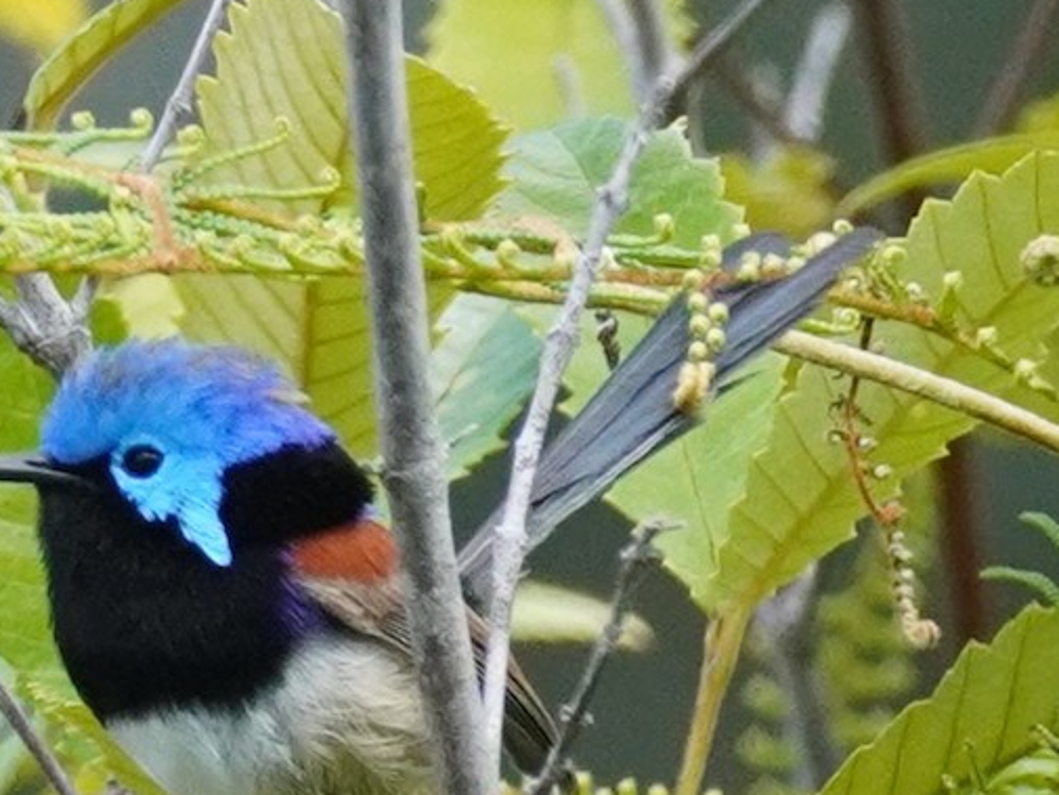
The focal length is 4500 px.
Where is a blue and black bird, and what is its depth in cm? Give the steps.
Pixel: (292, 573)
Opposite edges: (74, 678), (867, 242)
Apparent span = sqrt((867 - 74)^2 + (678 - 242)^2) = 905 px
Real span ≈ 9.5 cm
Distance from the camera = focal length * real span / apparent span = 4500 * 9.5 / 905 = 47.2 cm
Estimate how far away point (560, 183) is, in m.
0.405
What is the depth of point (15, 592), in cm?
41.4
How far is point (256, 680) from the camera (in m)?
0.471
